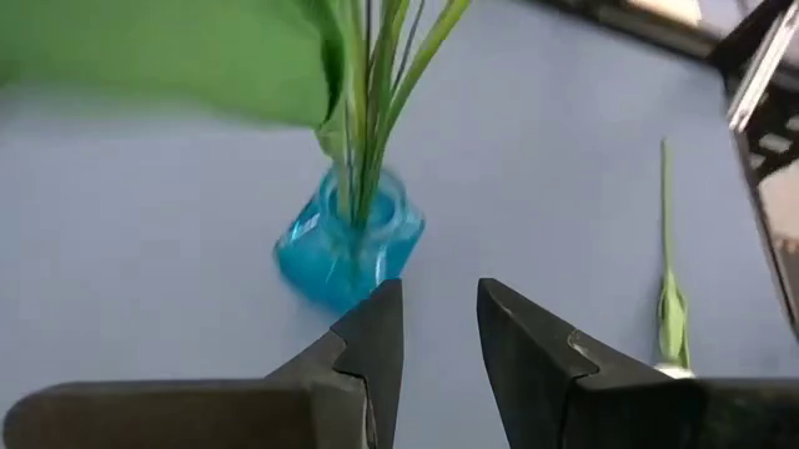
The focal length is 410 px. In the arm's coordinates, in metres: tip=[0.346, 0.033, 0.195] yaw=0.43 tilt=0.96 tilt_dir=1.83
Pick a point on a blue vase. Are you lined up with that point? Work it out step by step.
Blue vase: pixel (337, 257)
Going straight down, the gripper lands at: (350, 415)
Error right in the picture ≈ -0.024 m
Error up in the picture ≈ 0.057 m
Picture right, in the arm's axes = (cos(yaw), sin(yaw)) = (cos(0.43), sin(0.43)) = (0.909, 0.417)
Picture up, in the arm's axes = (-sin(yaw), cos(yaw)) = (-0.417, 0.909)
Move = error right · picture right + error up · picture up = -0.024 · (0.909, 0.417) + 0.057 · (-0.417, 0.909) = (-0.046, 0.042) m
Target = tip + move = (0.346, 0.033) + (-0.046, 0.042) = (0.300, 0.075) m
Length of the move = √((-0.046)² + 0.042²) = 0.062 m
Lined up (within 0.02 m)? 0.062 ≥ 0.02, so no
